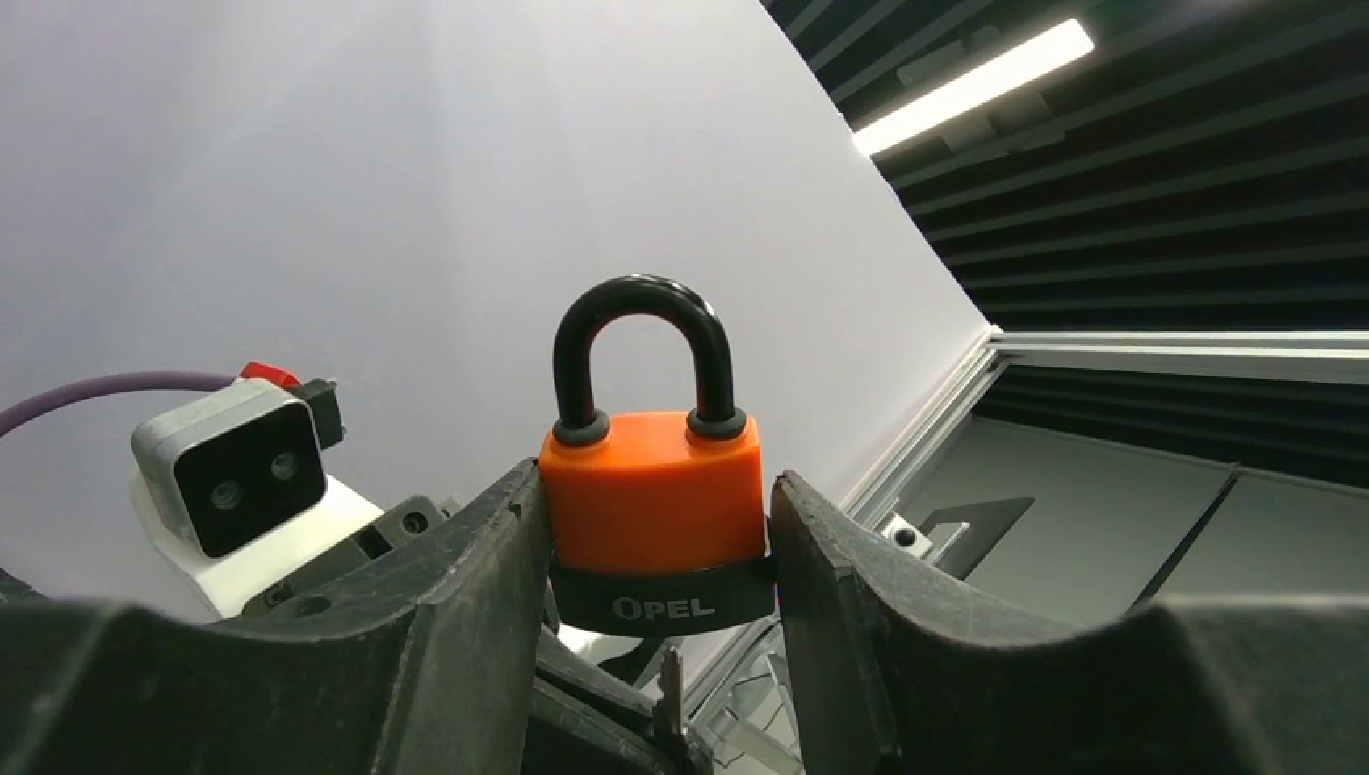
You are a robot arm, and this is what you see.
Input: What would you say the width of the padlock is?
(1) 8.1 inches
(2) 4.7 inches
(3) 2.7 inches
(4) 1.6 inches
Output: (4)
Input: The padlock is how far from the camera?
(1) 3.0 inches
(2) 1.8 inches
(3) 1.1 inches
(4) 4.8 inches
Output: (4)
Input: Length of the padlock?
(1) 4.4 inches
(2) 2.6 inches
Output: (2)
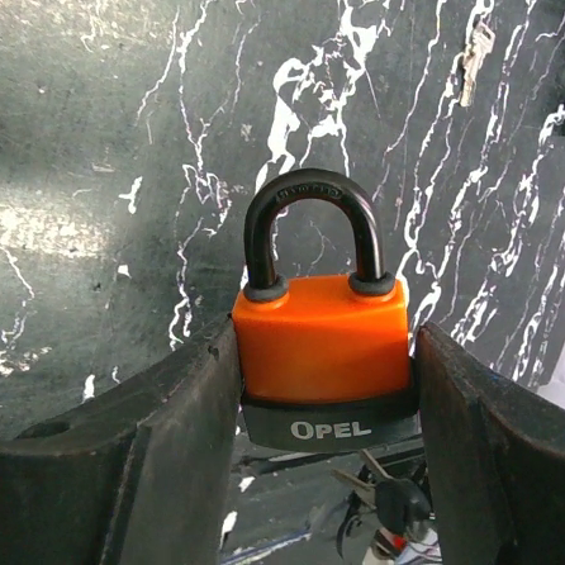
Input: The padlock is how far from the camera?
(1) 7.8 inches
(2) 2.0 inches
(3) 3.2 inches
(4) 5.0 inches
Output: (4)
